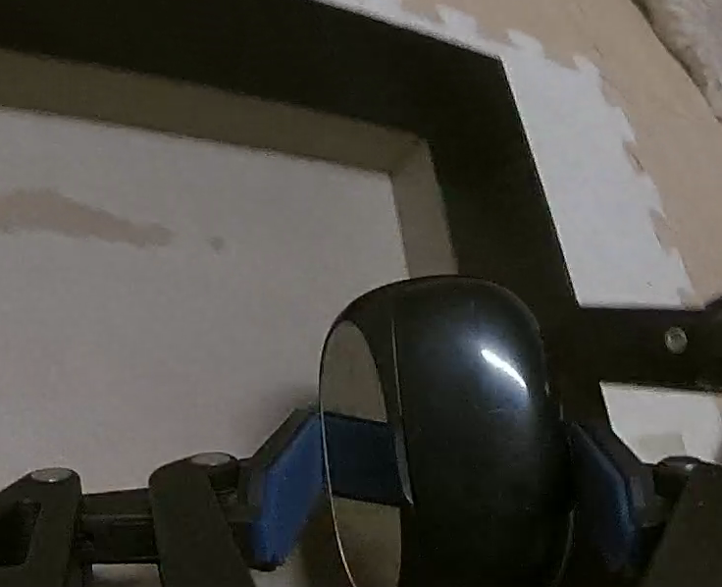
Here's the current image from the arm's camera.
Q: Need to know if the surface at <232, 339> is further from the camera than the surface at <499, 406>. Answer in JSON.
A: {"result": true}
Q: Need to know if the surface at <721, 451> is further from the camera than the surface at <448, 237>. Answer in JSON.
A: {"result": true}
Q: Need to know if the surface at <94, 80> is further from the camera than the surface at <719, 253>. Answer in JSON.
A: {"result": false}
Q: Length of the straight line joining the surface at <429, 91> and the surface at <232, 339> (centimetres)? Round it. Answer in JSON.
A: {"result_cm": 10}
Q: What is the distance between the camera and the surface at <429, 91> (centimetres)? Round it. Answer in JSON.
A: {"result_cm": 23}
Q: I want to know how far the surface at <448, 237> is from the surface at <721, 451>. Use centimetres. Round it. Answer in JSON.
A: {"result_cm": 18}
